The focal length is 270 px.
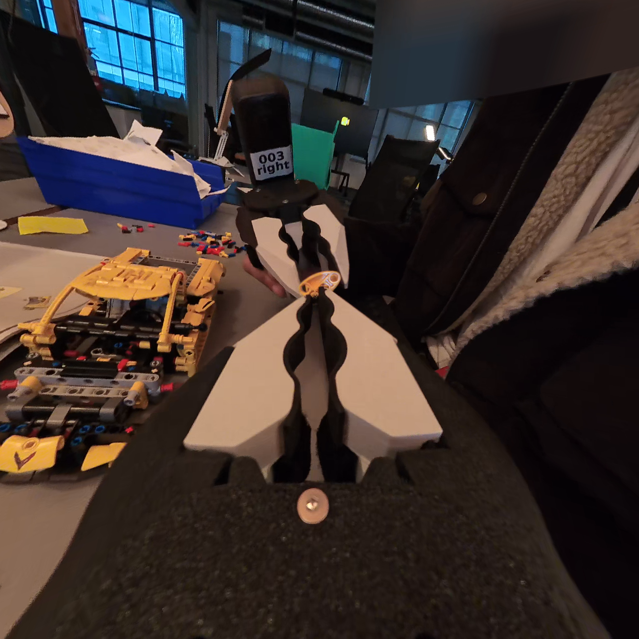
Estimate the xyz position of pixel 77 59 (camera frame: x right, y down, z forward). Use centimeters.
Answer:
(-104.6, -112.3, 116.0)

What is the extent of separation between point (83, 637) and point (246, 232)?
220 mm

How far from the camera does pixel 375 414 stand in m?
0.071

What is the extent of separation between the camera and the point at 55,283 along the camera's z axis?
307 mm

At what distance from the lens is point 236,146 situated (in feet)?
10.684

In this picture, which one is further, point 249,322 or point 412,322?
point 412,322

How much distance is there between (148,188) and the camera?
49.4 cm

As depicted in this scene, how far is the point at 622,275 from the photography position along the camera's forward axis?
172mm

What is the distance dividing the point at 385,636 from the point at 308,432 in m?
0.187

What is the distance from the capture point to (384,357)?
0.296 ft

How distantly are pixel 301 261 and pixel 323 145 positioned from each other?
51.71 inches

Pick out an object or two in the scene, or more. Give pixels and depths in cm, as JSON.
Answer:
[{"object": "yellow sheet", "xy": [52, 225], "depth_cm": 42.5}, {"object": "blue bin", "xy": [114, 186], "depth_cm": 48.9}, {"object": "grey table", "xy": [242, 311], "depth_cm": 34.4}]

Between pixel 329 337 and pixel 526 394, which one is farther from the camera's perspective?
pixel 526 394

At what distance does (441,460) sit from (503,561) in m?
0.019

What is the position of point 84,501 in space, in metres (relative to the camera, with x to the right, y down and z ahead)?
(-0.133, 0.103, 0.152)

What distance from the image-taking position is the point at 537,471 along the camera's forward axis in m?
0.222

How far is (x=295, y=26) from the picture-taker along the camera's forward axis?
4714 mm

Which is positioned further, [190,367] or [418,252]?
[418,252]
